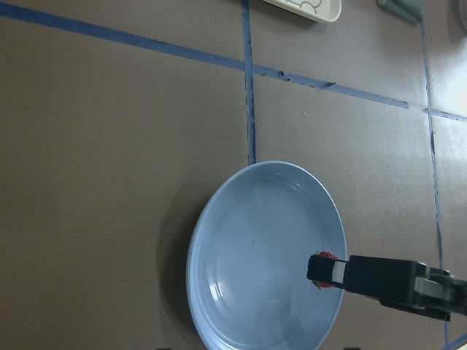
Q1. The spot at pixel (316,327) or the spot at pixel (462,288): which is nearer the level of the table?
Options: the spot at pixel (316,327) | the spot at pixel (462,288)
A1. the spot at pixel (316,327)

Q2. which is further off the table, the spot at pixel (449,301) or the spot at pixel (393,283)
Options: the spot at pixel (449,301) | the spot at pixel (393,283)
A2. the spot at pixel (449,301)

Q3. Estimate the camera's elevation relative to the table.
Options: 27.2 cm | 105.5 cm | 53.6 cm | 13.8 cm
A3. 27.2 cm

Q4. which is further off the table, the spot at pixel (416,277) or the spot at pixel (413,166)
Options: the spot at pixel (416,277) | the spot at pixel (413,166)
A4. the spot at pixel (416,277)

